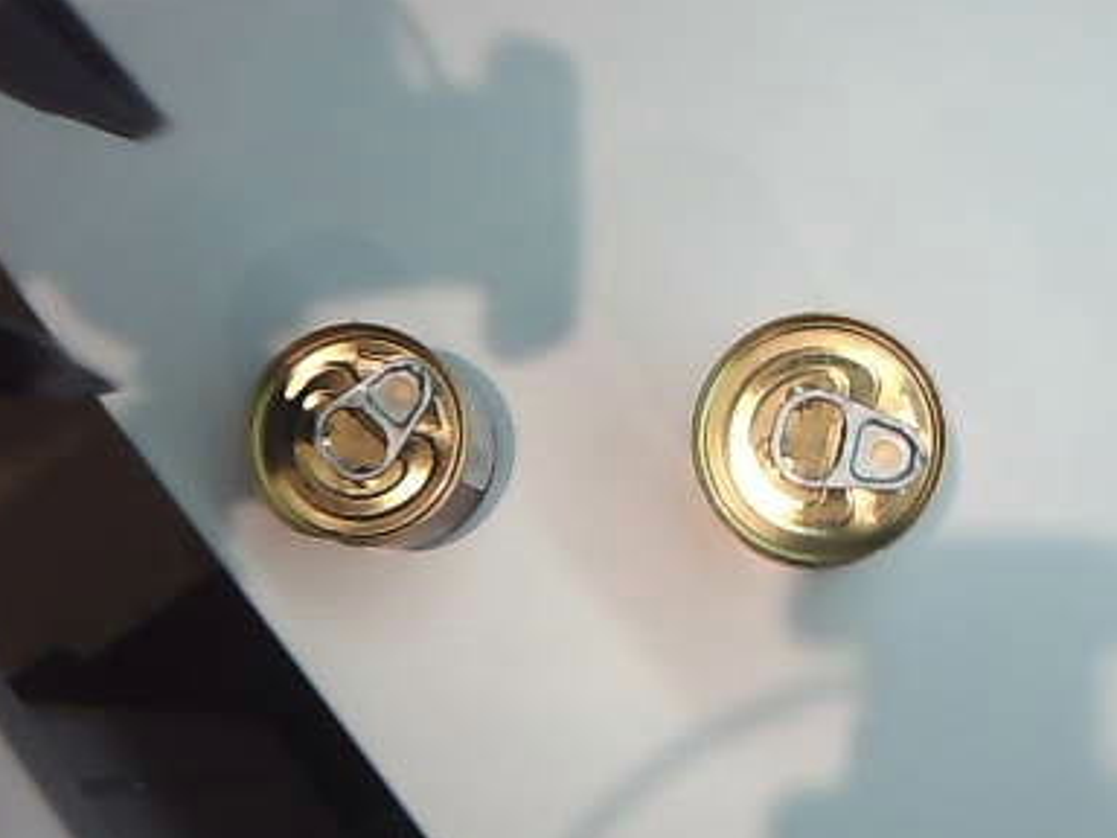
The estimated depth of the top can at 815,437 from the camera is 28 cm.
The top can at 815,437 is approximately 5 cm in width.
